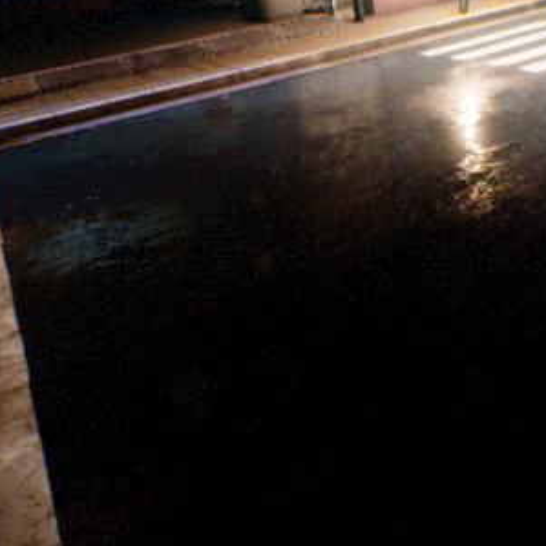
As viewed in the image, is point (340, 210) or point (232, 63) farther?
point (232, 63)

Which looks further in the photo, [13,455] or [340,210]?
[340,210]

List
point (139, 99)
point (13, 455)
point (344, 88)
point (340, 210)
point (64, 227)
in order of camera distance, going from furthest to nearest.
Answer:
point (139, 99), point (344, 88), point (64, 227), point (340, 210), point (13, 455)

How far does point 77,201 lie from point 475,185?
3804 millimetres

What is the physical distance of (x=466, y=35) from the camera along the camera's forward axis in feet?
34.3

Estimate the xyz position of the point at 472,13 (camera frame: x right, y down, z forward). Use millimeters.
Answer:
(4182, -5460, 11336)

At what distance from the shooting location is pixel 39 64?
39.4 ft

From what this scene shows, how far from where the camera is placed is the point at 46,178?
6.66m

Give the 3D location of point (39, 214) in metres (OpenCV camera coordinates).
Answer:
(-2.23, -0.61, 5.73)

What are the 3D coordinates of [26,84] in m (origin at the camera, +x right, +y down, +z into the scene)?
(-4.32, -3.37, 10.14)

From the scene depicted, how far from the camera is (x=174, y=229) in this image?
4.98 m

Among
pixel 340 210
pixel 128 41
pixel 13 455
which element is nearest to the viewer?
pixel 13 455

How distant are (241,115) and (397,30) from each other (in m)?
4.97

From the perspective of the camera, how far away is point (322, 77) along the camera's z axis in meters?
9.07

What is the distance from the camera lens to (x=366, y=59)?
9824 mm

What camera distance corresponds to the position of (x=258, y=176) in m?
5.74

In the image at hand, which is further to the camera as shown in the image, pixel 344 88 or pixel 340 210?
pixel 344 88

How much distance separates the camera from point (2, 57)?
45.8 ft

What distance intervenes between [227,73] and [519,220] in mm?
6443

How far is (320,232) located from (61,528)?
8.60 feet

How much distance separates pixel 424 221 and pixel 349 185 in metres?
1.01

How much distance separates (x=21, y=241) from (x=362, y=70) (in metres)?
6.15

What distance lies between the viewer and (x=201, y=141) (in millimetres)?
7009
